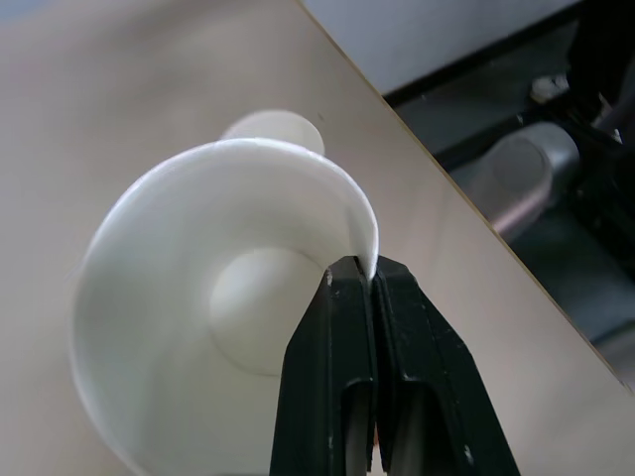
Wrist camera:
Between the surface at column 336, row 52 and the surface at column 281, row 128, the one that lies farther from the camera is the surface at column 336, row 52.
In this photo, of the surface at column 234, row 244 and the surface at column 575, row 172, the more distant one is the surface at column 575, row 172.
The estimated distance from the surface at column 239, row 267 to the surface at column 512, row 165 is 384 mm.
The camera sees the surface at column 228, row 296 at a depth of 140 mm.
